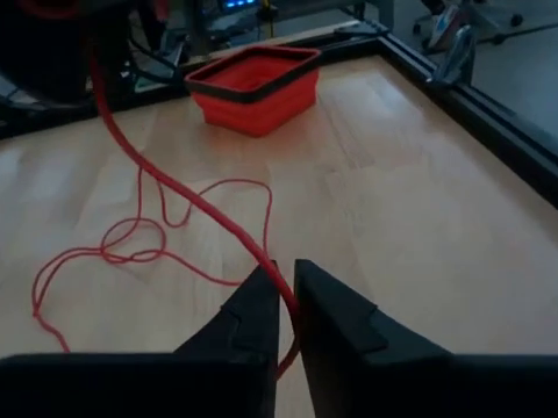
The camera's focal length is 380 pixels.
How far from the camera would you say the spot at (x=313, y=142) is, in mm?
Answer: It's about 361 mm away.
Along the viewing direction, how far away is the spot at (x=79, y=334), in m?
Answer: That's 0.22 m.
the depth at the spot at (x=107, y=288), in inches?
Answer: Roughly 10 in.
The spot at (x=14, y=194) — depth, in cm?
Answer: Around 38 cm.
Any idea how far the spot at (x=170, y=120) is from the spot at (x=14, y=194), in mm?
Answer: Roughly 191 mm.
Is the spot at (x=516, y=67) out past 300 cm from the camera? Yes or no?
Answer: No.
